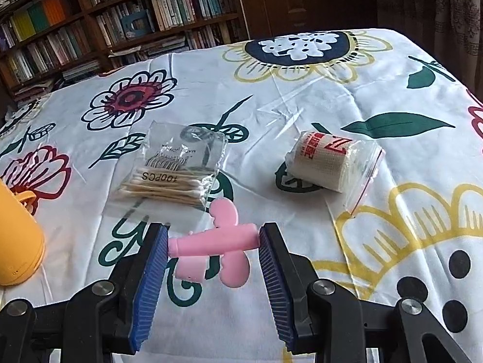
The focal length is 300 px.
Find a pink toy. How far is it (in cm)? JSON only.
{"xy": [226, 239], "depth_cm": 12.3}
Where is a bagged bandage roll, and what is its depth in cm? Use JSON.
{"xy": [341, 164], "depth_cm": 18.1}
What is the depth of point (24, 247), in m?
0.19
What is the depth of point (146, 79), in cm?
44.7
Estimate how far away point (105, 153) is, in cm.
31.4
